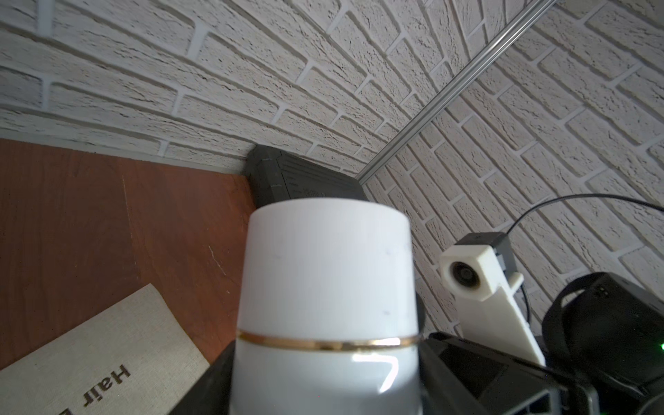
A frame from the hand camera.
The distance from the camera to the shut black carry case at column 302, row 179 is 20.7 inches.
The picture puts the spot at pixel column 452, row 43 at a depth of 21.7 inches.
Straight-line distance, the shut black carry case at column 302, row 179 to the spot at pixel column 130, row 283: 13.3 inches.
In the comparison between the spot at pixel column 134, row 243 and the spot at pixel column 177, row 216, the closer to the camera is the spot at pixel column 134, row 243.
In terms of distance to the camera, between the spot at pixel column 130, row 283 and the spot at pixel column 124, row 383 the larger belongs to the spot at pixel column 130, row 283.
